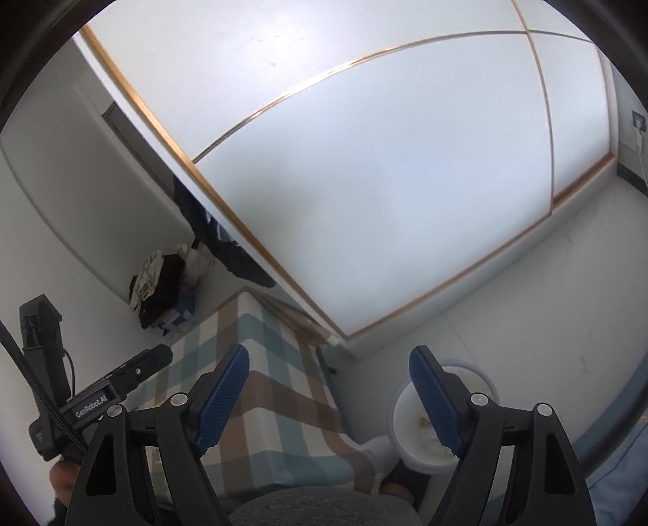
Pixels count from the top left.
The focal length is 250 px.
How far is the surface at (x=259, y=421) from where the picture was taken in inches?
11.2
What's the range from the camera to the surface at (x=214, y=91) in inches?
9.8
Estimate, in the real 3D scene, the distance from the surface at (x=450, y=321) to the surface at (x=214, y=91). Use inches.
30.8
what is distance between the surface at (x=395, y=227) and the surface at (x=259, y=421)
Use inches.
16.2
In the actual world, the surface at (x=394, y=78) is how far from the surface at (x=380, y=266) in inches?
14.8
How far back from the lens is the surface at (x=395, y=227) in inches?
18.7
